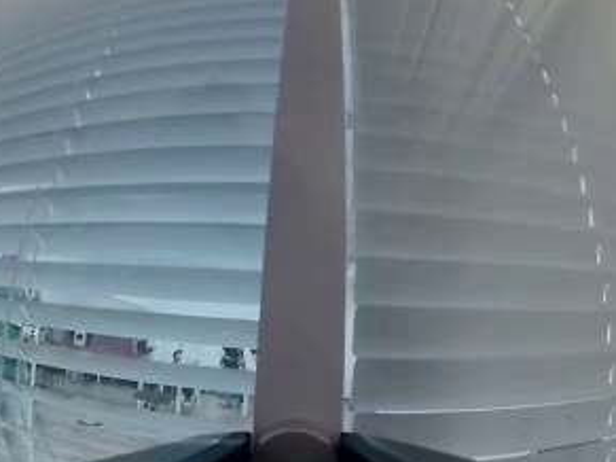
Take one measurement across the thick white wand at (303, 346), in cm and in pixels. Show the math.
Real span: about 2.8 cm
Opposite edges: (259, 345), (343, 348)
Apparent span = sqrt((343 - 259)^2 + (348 - 345)^2) = 84 px
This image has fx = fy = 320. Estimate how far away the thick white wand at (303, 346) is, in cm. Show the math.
Distance from the camera = focal length * real span / apparent span = 320 * 2.8 / 84 = 10.7 cm
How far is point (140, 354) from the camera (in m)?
0.154
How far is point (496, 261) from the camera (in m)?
0.147
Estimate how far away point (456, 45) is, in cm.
18.7
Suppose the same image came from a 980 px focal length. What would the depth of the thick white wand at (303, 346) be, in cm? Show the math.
Distance from the camera = focal length * real span / apparent span = 980 * 2.8 / 84 = 32.7 cm
